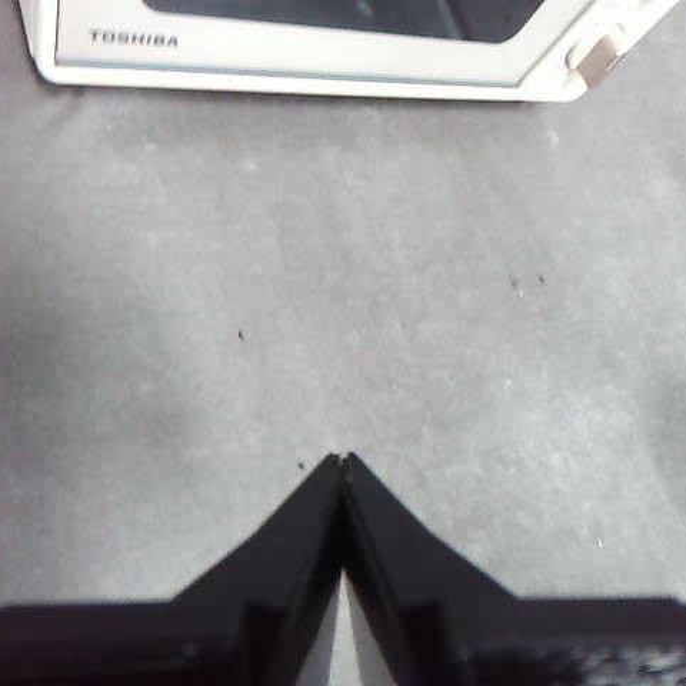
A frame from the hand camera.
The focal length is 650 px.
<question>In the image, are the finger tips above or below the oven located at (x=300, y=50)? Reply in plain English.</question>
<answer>The finger tips appear below the oven located at (x=300, y=50) in the image.</answer>
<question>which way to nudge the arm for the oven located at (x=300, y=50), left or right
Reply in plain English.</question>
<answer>To grasp the oven located at (x=300, y=50), the jaws have to slide left.</answer>
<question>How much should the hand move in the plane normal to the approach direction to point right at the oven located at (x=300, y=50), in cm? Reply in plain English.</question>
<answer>The sideways and vertical offset from the gripper's axis to the oven located at (x=300, y=50) is 2.1 cm to the left and 9.6 cm up.</answer>
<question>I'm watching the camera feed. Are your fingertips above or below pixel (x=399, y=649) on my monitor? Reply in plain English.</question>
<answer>In the picture, the fingertips are above pixel (x=399, y=649).</answer>
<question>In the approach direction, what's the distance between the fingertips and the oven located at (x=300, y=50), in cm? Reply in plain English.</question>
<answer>Depth-wise, along the approach, the oven located at (x=300, y=50) lies in front of the fingers by 26.0 cm.</answer>
